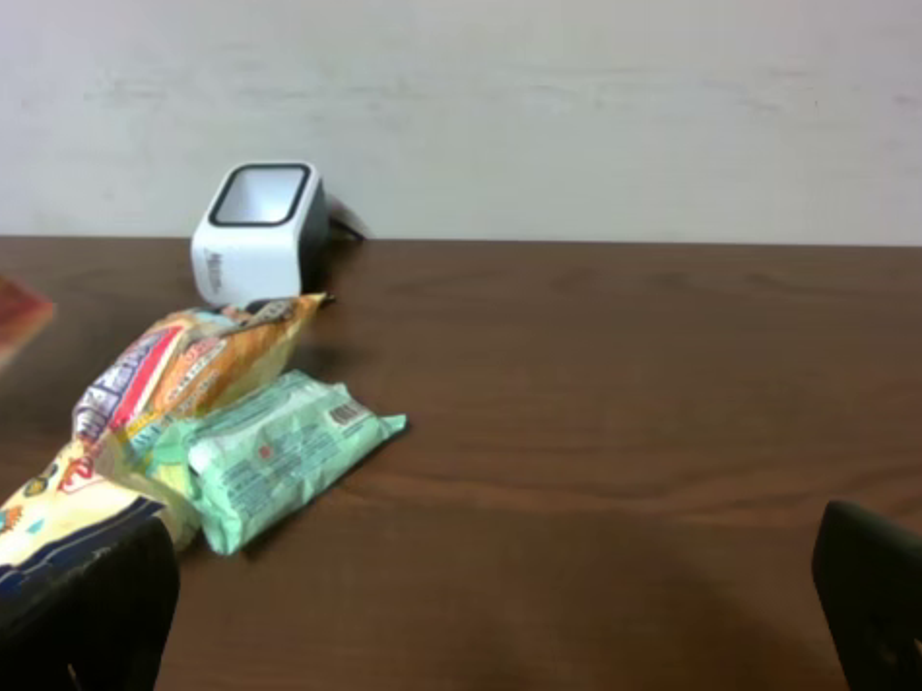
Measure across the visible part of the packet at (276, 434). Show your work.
Physical size: about 10.2 cm
Endpoints: (192, 500), (341, 385)
Size in the image = sqrt((341 - 192)^2 + (500 - 385)^2) = 188 px
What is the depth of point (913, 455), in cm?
34.0
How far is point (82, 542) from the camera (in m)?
0.255
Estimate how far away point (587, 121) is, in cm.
55.1
